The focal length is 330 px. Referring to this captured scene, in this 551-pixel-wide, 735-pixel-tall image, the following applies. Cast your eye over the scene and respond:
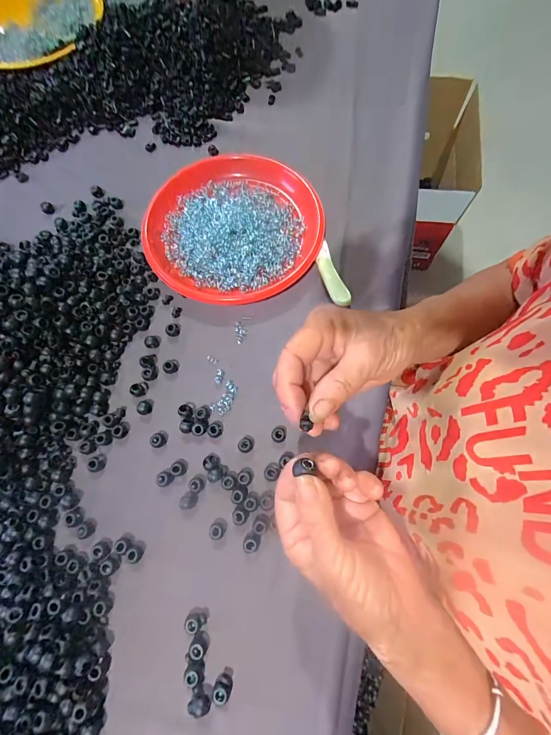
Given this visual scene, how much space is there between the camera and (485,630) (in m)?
0.187

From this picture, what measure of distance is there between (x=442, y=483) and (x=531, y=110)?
0.809 meters

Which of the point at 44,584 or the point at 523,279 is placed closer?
the point at 523,279

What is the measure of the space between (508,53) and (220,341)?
684mm

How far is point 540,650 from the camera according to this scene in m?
0.161

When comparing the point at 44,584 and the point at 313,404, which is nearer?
the point at 313,404

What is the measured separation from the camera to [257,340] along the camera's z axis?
0.397 metres

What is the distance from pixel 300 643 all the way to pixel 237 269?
15.55 inches

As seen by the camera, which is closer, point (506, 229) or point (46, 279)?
point (46, 279)

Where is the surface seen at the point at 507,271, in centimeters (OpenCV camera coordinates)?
(21.6, -8.9, 30.5)

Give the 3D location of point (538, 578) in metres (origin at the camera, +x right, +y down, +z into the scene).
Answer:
(0.137, 0.110, 0.170)

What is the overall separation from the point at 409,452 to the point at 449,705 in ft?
0.542

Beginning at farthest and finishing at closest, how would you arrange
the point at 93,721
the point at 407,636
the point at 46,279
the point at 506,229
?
the point at 506,229 → the point at 46,279 → the point at 93,721 → the point at 407,636

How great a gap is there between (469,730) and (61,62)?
0.875 m

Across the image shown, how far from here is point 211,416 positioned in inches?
14.40

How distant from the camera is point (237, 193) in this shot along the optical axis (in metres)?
0.457

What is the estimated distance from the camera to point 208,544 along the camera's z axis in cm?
32.7

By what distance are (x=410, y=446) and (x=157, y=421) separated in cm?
26.6

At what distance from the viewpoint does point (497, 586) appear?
0.185 meters

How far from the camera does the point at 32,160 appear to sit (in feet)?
1.623

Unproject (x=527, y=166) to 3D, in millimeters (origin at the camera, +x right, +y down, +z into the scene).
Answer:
(571, -455, 740)

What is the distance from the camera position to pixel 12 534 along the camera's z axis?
0.319 metres

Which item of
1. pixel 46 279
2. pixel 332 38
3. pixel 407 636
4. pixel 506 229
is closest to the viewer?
pixel 407 636
